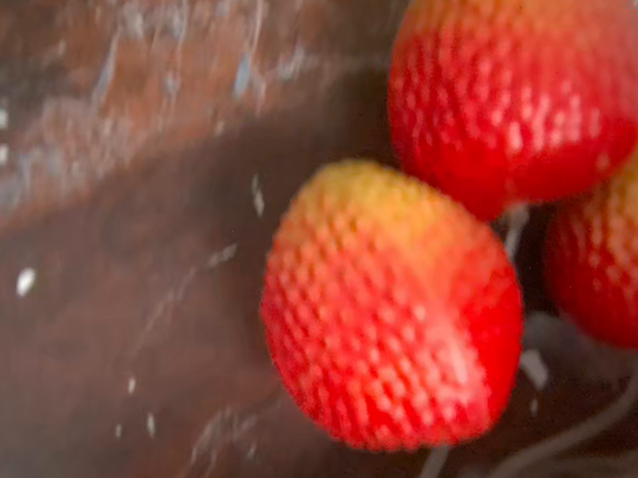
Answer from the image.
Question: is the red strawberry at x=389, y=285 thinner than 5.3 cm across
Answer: yes

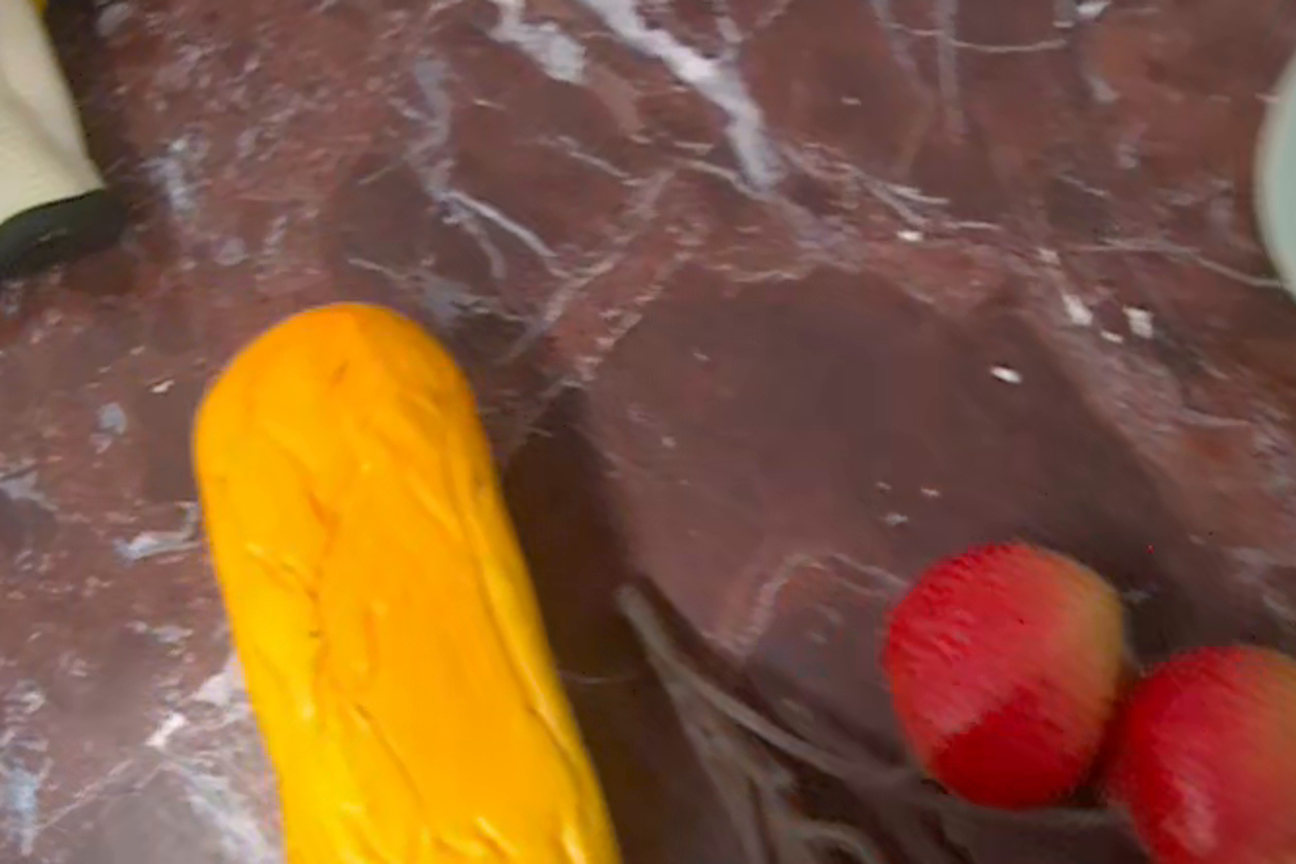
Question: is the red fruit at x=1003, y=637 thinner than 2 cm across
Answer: no

